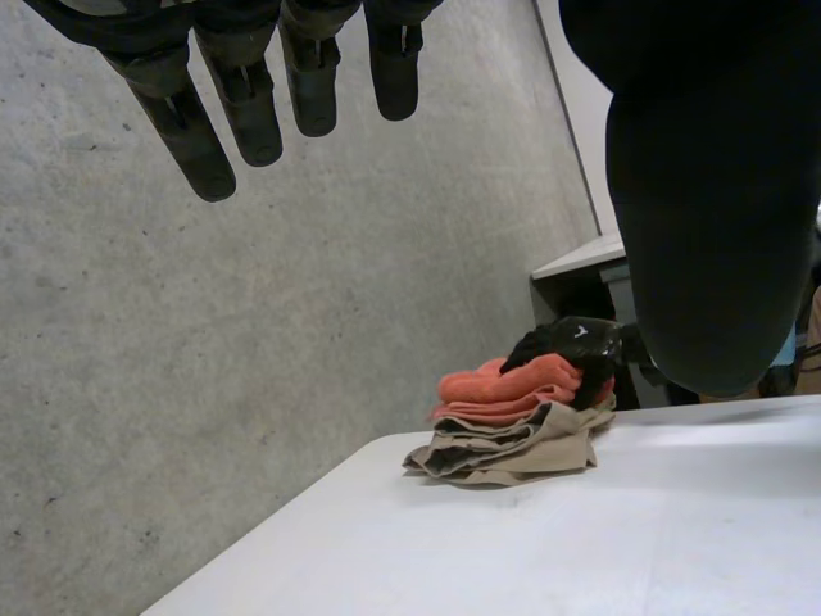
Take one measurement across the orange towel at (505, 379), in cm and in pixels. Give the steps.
True size ≈ 19.3 cm
Edge pixels: (439, 388), (578, 370)
Apparent size = √((578 − 439)² + (388 − 370)²) = 140 px
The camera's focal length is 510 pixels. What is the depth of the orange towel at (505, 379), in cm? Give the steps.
Depth = focal length × true size / apparent size = 510 × 19.3 / 140 = 70.3 cm
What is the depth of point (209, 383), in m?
0.717
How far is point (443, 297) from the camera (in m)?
1.277
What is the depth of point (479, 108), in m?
1.707
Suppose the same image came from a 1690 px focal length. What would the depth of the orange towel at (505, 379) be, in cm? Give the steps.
Depth = focal length × true size / apparent size = 1690 × 19.3 / 140 = 233.0 cm
